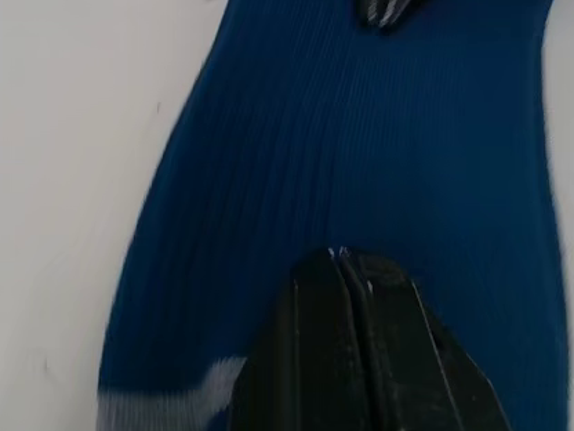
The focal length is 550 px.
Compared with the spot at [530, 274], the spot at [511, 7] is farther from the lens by 0.031 m.
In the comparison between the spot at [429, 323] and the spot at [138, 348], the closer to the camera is the spot at [429, 323].
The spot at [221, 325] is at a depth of 0.093 m.
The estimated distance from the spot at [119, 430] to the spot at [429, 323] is 0.053 m.
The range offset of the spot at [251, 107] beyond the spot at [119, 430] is 0.027 m.
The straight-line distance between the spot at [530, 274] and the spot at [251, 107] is 0.064 m.
